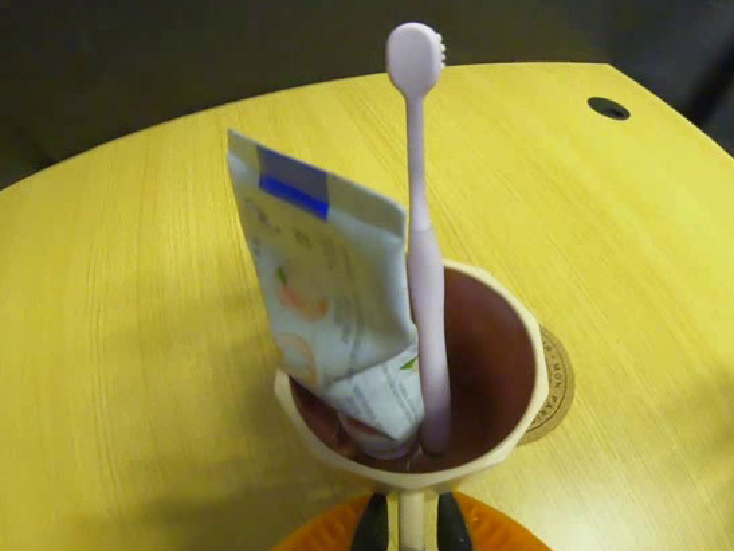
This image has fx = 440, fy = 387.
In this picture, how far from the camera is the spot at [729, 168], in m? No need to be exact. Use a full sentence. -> From the lens, the spot at [729, 168] is about 0.38 m away.
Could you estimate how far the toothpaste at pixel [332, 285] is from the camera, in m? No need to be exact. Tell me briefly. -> The toothpaste at pixel [332, 285] sits 0.08 m from the camera.
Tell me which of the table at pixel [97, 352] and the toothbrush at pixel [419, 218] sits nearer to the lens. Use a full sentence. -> Looking at the table at pixel [97, 352] and the toothbrush at pixel [419, 218], the camera sits closer to the toothbrush.
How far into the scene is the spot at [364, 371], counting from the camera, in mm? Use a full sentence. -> Relative to the camera, the spot at [364, 371] sits at a depth of 99 mm.
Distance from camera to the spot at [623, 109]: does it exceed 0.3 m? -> Yes.
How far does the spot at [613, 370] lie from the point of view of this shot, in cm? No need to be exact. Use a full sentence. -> The distance from the camera to the spot at [613, 370] is 24 cm.
